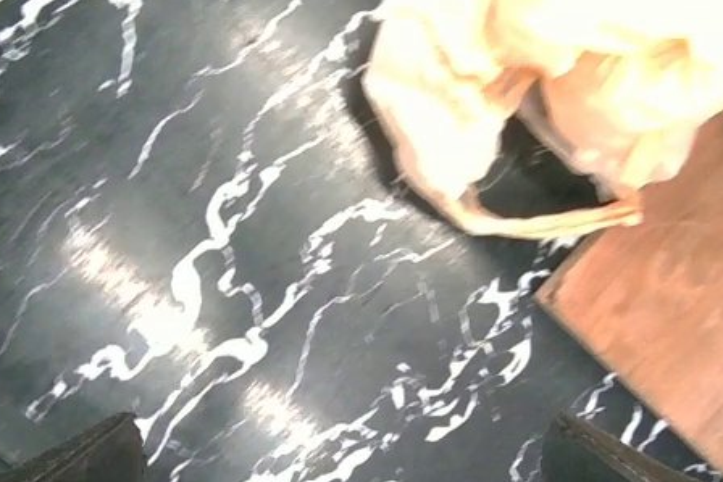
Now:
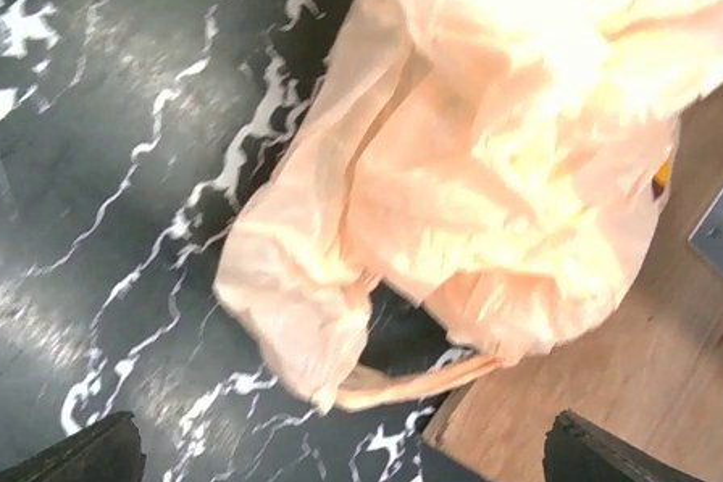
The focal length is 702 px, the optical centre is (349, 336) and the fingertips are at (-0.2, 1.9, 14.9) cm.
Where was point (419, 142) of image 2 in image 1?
out of view
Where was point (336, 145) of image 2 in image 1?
out of view
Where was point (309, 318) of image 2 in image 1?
[446, 113]
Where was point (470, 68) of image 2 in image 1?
out of view
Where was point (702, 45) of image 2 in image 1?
out of view
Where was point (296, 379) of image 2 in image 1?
[425, 182]
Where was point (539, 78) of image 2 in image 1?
out of view
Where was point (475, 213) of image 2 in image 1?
out of view
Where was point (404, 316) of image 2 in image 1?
[532, 171]
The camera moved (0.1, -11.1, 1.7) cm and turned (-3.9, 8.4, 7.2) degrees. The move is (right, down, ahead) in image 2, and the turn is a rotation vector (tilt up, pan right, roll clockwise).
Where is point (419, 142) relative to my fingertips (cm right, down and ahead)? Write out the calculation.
Match in image 1: out of view, so can't triangulate
Depth by eye: about 21.1 cm
Right of the camera = (x - centre x) * depth / focal length = (419 - 349) * 21.1 / 702 = 2.1 cm
Down from the camera = (y - centre y) * depth / focal length = (142 - 336) * 21.1 / 702 = -5.8 cm
Offset = (right, down, depth) - fingertips = (2.1, -5.8, 21.1) - (-0.2, 1.9, 14.9) = (2.3, -7.7, 6.2) cm
Between the fingers? no
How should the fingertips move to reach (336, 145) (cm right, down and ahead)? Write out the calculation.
Match in image 1: out of view, so can't triangulate
Depth by eye: about 23.3 cm
Right of the camera = (x - centre x) * depth / focal length = (336 - 349) * 23.3 / 702 = -0.4 cm
Down from the camera = (y - centre y) * depth / focal length = (145 - 336) * 23.3 / 702 = -6.3 cm
Offset = (right, down, depth) - fingertips = (-0.4, -6.3, 23.3) - (-0.2, 1.9, 14.9) = (-0.2, -8.2, 8.4) cm
Between the fingers? no
